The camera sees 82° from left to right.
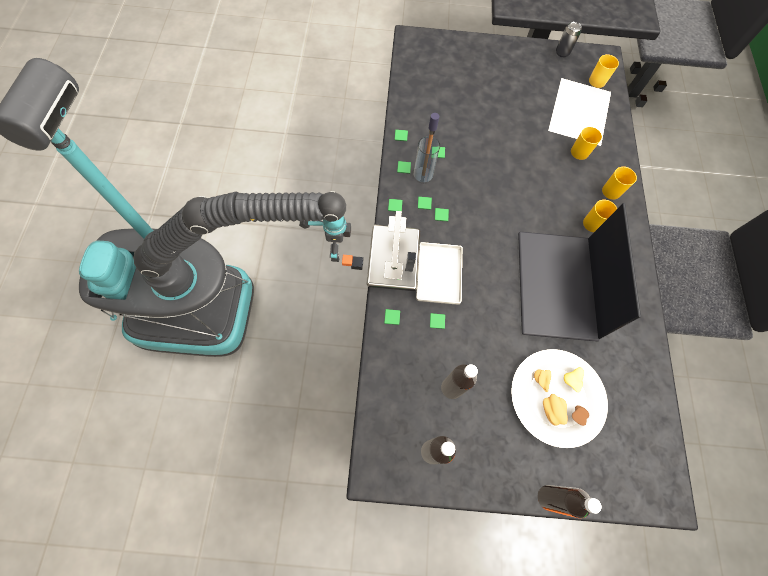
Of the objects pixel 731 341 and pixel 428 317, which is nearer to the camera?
pixel 428 317

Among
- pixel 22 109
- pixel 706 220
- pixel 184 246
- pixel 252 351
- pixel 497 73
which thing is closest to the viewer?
pixel 22 109

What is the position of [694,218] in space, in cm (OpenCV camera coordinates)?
(169.7, -38.0, 243.2)

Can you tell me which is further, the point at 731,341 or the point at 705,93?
the point at 705,93

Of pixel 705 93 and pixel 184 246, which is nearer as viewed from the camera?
pixel 184 246

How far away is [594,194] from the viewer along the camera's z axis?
157.4 cm

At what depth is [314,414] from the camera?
1.97m

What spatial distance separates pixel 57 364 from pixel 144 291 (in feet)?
2.32

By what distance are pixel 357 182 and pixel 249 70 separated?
1.04 metres

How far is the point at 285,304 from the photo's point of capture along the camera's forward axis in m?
2.15

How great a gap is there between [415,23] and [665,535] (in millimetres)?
3104

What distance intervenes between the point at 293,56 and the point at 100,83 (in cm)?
113.9

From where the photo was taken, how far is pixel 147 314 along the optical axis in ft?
5.57

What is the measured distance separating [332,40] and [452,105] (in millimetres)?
1535

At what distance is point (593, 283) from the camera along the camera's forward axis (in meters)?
1.42

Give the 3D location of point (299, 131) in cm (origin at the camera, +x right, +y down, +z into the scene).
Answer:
(-48.3, -89.5, 254.4)

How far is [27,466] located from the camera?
1.85 meters

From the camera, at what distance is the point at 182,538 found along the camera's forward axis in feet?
5.82

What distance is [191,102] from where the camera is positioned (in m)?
2.59

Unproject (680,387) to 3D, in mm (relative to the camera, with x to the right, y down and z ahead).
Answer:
(1387, 465, 2081)

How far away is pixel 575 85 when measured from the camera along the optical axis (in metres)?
1.76

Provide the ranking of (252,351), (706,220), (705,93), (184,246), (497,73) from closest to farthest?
(184,246), (497,73), (252,351), (706,220), (705,93)

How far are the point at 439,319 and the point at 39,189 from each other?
2287 millimetres
